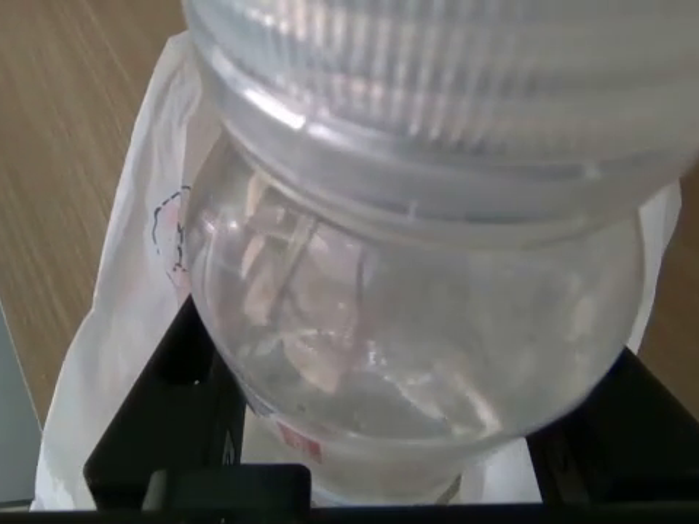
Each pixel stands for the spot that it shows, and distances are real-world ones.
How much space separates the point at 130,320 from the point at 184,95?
11.2 centimetres

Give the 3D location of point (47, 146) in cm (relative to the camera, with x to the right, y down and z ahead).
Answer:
(-21.0, -8.1, 32.1)

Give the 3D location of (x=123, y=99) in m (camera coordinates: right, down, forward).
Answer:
(-0.167, -0.120, 0.342)

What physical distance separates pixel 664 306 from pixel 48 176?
39.6cm

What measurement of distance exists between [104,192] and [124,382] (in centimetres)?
18.0

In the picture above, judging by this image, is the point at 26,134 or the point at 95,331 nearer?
the point at 95,331

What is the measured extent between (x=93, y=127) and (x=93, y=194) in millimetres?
60

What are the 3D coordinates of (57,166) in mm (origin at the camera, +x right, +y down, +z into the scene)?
(-197, -65, 312)

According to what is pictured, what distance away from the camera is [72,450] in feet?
0.467

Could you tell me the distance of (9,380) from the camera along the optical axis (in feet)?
2.977

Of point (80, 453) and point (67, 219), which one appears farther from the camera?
point (67, 219)

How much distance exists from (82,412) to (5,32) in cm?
38.6

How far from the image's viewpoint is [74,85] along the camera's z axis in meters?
0.349

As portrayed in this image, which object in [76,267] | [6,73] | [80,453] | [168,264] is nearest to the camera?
[80,453]

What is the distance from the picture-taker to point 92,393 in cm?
15.2

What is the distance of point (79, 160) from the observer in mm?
315

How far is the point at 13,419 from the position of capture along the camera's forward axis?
0.874 meters

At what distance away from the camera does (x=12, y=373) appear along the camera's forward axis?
3.005ft

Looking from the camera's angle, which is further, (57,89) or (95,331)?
(57,89)

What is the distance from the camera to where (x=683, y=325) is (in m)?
0.281

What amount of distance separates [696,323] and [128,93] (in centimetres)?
40.3

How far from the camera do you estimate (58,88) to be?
1.139ft

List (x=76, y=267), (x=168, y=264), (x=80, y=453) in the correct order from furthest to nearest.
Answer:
1. (x=76, y=267)
2. (x=168, y=264)
3. (x=80, y=453)
